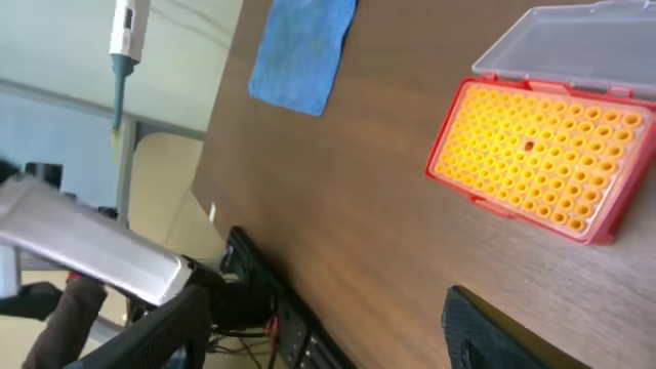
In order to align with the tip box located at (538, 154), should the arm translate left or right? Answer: From what I can see, right.
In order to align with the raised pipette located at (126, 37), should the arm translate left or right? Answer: From what I can see, left.
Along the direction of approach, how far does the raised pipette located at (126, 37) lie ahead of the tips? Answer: About 34.0 centimetres along the axis.
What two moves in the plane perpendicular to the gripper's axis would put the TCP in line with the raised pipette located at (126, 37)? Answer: You'd move 23.5 centimetres left and 4.4 centimetres up.
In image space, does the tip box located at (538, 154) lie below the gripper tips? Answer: No.
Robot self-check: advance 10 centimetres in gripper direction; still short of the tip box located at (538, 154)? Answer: Yes
